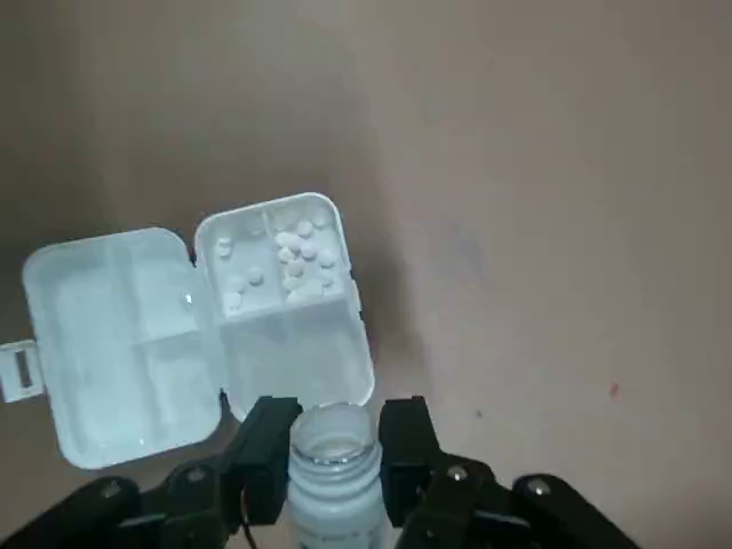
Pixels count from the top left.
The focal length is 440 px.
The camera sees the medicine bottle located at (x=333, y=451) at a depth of 11.7cm.
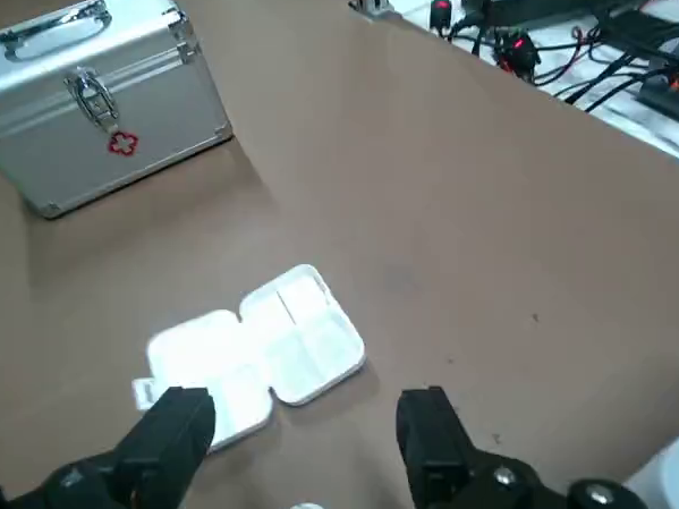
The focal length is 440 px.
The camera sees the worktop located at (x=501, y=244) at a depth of 39.4cm.
